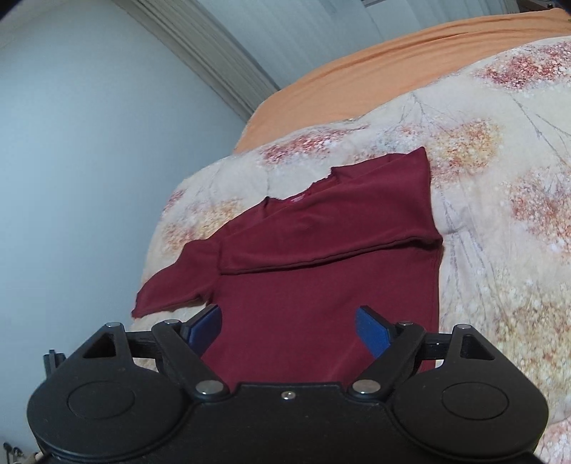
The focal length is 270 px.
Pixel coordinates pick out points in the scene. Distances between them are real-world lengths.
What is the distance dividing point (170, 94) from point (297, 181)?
80.81 inches

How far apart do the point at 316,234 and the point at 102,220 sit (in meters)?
1.460

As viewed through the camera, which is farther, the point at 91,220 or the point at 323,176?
the point at 91,220

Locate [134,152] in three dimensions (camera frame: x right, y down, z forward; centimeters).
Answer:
(-107.1, -64.3, 155.2)

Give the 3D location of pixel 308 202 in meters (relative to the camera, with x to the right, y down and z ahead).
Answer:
(0.035, -0.075, 0.464)

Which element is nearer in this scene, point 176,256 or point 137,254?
point 176,256

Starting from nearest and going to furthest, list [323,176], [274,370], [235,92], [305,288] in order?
[274,370]
[305,288]
[323,176]
[235,92]

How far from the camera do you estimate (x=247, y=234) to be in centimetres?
52.4

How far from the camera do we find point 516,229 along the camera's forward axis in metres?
0.236

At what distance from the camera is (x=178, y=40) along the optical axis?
1.806 m

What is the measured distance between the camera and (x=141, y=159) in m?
1.608

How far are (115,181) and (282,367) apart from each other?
1637mm

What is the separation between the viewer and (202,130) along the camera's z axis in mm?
2149

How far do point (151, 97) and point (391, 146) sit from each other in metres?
2.074

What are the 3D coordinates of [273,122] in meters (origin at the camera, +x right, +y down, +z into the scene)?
(-0.065, -0.536, 1.076)

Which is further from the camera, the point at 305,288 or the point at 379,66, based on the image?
the point at 379,66

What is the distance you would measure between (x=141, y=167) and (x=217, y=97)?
1.254m

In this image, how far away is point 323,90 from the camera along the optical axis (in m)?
0.968

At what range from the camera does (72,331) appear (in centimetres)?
101.8

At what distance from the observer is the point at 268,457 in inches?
1.44

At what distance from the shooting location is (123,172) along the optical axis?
1468mm

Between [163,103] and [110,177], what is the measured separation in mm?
846

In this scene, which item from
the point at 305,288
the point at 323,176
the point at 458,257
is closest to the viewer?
the point at 458,257
